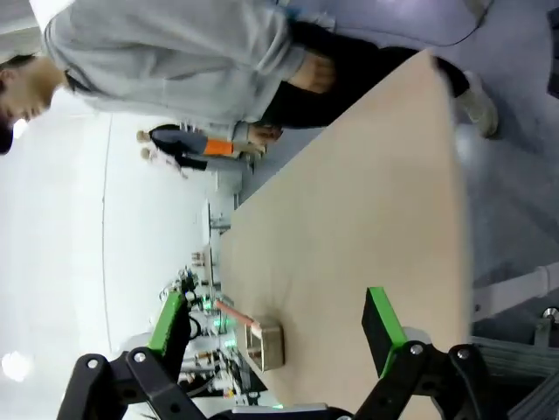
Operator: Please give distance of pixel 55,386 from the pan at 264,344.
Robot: Approximately 595.3 cm.
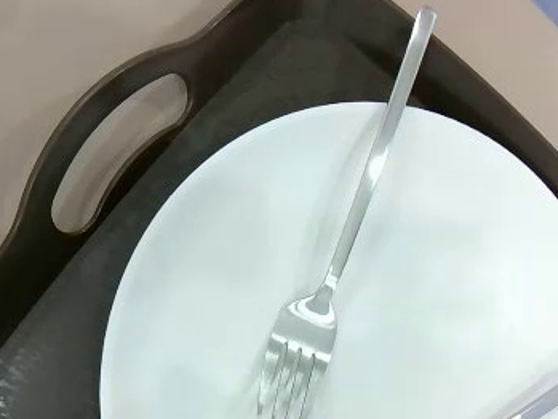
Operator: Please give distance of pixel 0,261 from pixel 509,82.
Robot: Approximately 28.5 cm.
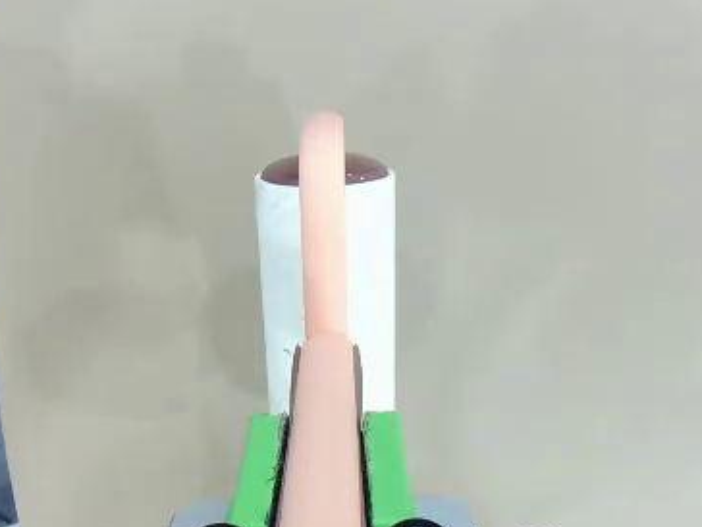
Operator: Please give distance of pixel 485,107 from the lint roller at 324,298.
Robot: Approximately 20.7 cm.
